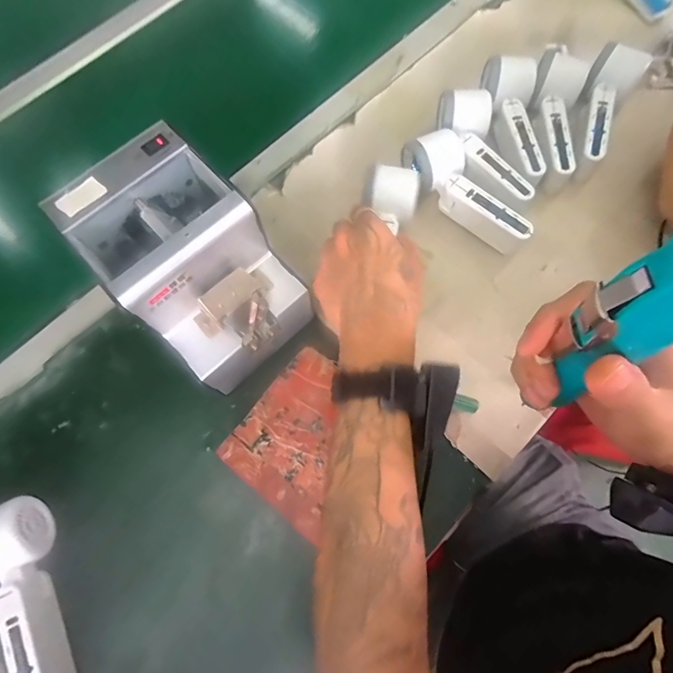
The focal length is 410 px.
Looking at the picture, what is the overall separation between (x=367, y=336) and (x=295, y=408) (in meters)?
0.106

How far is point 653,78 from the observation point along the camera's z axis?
498mm

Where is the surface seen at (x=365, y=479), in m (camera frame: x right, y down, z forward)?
(0.019, 0.097, 0.275)

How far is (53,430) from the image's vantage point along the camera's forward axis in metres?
0.408

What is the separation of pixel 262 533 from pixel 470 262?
347 millimetres

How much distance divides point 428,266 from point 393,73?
27.9cm

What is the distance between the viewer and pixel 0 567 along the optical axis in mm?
331

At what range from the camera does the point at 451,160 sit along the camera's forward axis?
446mm

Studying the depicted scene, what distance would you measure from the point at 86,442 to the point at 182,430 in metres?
0.095

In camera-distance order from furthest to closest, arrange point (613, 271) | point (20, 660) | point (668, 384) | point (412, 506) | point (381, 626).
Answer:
point (613, 271), point (20, 660), point (412, 506), point (381, 626), point (668, 384)

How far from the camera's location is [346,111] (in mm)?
529

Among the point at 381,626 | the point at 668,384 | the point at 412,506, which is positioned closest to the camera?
the point at 668,384

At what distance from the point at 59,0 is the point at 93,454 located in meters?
1.511

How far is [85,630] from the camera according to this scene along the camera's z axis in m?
0.349

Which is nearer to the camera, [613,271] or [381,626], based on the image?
[381,626]

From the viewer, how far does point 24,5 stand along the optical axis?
119.8cm

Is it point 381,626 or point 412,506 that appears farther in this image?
point 412,506

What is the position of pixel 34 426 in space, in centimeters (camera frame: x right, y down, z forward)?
(-30.0, 8.9, 40.8)

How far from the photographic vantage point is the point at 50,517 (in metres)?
0.368

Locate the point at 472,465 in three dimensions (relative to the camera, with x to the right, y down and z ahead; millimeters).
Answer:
(129, 122, 384)

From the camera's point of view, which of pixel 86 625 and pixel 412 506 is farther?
pixel 86 625

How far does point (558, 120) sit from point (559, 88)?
0.050 metres

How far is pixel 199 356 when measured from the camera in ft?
1.152
